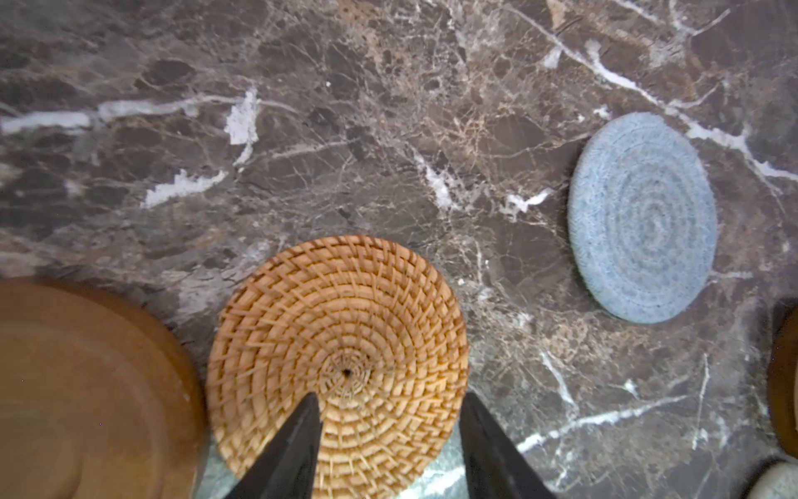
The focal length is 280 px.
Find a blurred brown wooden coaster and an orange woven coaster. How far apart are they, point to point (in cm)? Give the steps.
Blurred brown wooden coaster: at (86, 389), depth: about 8.9 cm
Orange woven coaster: at (337, 319), depth: about 11.3 cm
Offset in the image plane: about 7.7 cm
Depth offset = 11.3 - 8.9 = 2.4 cm
Total distance = sqrt(offset in the image plane^2 + depth offset^2) = sqrt(7.7^2 + 2.4^2) = 8.1 cm
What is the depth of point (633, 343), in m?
0.159
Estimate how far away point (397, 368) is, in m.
0.119
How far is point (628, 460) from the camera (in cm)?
15.7
